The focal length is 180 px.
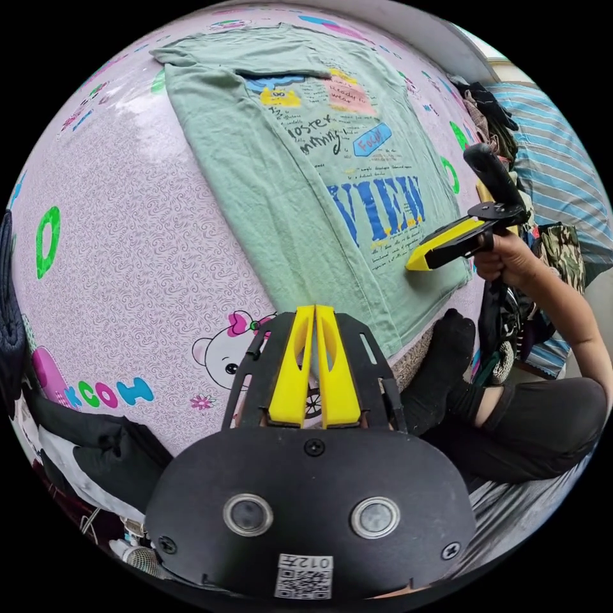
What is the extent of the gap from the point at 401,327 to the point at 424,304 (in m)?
0.066

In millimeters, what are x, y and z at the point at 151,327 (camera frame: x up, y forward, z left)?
(-17, 146, 165)

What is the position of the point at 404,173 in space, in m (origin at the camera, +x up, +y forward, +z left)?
(0.218, 0.211, -0.153)

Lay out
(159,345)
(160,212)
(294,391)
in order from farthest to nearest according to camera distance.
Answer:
(159,345) > (160,212) > (294,391)

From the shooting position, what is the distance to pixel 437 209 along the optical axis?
252mm

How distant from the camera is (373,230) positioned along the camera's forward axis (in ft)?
0.695

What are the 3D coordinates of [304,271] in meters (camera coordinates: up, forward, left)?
(0.043, 0.191, 0.004)

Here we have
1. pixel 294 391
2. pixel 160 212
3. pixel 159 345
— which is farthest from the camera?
pixel 159 345

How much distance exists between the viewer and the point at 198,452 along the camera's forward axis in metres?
0.041

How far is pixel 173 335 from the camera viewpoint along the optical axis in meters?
0.156

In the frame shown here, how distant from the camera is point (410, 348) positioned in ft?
0.944

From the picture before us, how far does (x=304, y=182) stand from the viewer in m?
0.166

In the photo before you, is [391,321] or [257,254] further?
[391,321]

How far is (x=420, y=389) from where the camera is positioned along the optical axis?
0.270 metres

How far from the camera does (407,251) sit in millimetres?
240

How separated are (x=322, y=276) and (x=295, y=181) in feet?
0.361

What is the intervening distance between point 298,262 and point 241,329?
9.3cm

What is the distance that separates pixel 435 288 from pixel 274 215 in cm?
29.5

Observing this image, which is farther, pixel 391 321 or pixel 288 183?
pixel 391 321

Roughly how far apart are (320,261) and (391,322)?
0.147 m

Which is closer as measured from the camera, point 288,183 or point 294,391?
point 294,391

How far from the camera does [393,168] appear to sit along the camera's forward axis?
20.2 cm

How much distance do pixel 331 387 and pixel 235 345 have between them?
0.463 feet
